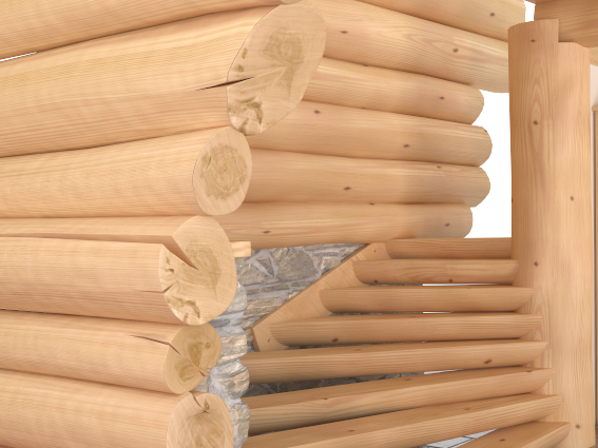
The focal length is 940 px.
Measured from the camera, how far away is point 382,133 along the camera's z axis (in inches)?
273

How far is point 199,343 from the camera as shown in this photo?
3.97 meters

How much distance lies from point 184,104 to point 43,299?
1208 mm

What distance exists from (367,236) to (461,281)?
2.51 ft

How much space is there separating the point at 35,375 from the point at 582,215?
12.3 ft

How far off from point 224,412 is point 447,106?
435 centimetres

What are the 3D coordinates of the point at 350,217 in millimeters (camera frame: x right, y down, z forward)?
(371, -44, 6678)

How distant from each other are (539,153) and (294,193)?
1.68m

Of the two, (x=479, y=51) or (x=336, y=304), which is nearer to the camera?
(x=336, y=304)

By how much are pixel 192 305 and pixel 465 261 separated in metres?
3.08

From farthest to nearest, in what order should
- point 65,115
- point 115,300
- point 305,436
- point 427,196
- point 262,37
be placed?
point 427,196 > point 305,436 > point 65,115 > point 115,300 > point 262,37

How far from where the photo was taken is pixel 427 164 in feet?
24.4

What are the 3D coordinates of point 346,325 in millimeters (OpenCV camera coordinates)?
(316, 672, 6174)

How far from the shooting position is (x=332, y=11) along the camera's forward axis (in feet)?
21.3

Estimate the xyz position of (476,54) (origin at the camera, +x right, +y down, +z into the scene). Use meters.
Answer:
(1.49, -1.42, 7.84)

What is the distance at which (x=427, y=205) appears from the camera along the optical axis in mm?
7493

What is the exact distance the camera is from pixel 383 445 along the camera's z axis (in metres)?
5.08

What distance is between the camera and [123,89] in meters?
4.08

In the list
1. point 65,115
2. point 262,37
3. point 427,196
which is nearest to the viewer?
point 262,37

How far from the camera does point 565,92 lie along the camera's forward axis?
6.26 metres

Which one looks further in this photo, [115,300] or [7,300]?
[7,300]

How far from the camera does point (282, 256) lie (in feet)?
20.6
